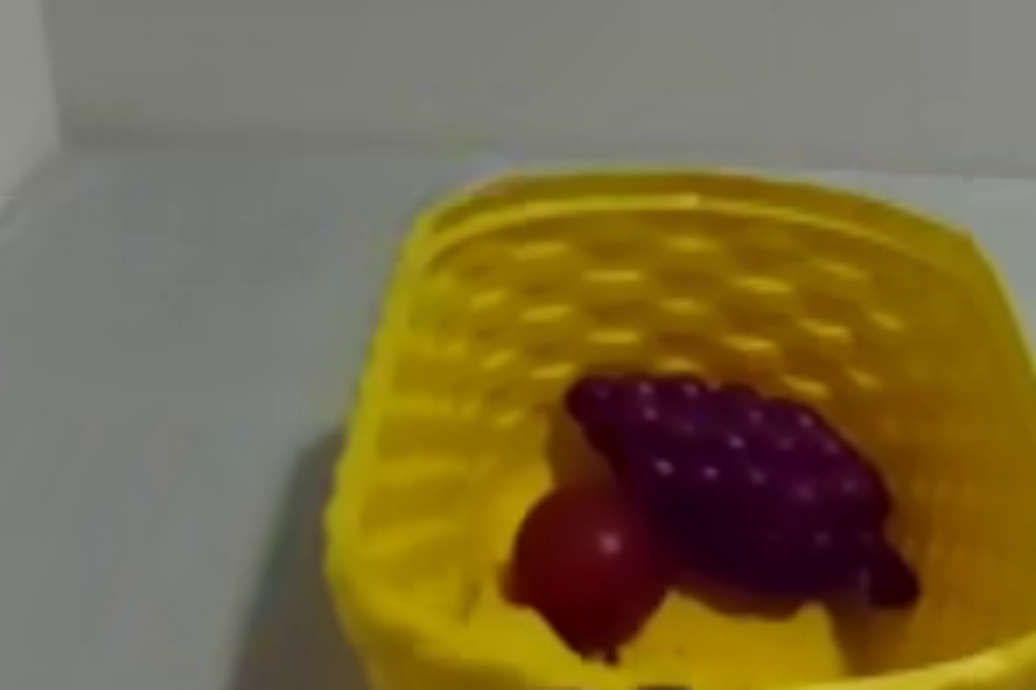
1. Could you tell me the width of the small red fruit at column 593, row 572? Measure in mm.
49 millimeters.
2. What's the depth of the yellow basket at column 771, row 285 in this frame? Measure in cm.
46.4 centimeters.
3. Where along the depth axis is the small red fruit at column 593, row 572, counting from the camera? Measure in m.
0.407 meters.
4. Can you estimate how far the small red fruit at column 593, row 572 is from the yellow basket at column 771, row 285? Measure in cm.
12.5 centimeters.
